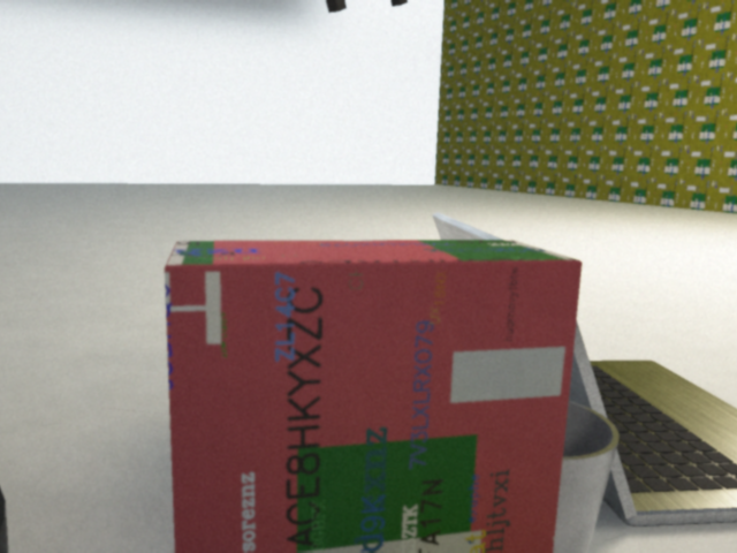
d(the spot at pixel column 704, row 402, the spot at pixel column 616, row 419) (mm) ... 118
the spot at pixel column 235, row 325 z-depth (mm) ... 203
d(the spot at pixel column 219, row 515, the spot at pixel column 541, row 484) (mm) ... 127
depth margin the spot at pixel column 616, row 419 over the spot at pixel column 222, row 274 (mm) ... 368
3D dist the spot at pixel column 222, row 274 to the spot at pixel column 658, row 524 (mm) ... 377
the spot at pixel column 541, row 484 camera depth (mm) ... 246
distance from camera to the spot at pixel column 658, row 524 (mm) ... 422
